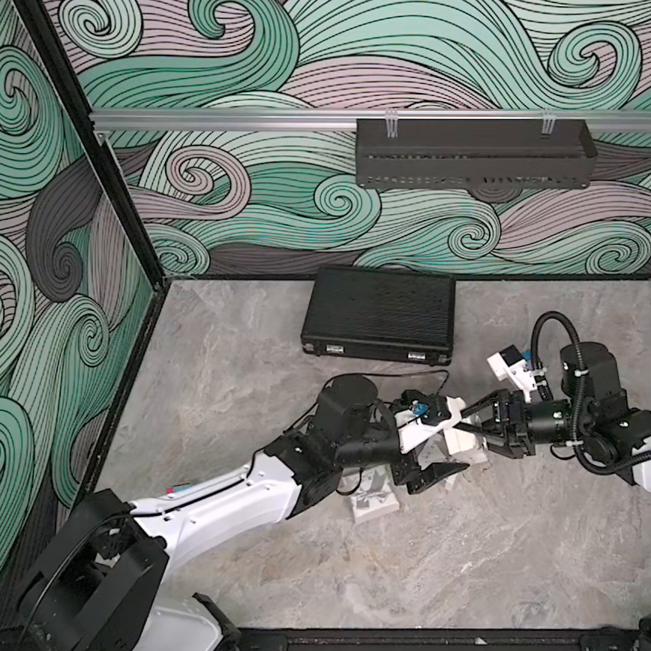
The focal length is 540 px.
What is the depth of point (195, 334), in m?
1.144
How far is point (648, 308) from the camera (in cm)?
118.8
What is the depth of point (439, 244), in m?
1.218
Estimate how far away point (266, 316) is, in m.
1.177
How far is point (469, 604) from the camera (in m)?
0.804
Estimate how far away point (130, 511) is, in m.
0.464
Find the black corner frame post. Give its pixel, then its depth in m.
(152, 272), 1.237 m
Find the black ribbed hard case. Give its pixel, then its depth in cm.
(424, 303), 115.0 cm
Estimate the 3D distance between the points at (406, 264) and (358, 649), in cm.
78.4
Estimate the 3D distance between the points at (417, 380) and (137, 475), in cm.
52.6
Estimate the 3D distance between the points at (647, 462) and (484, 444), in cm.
22.6
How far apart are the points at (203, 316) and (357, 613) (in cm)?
67.3
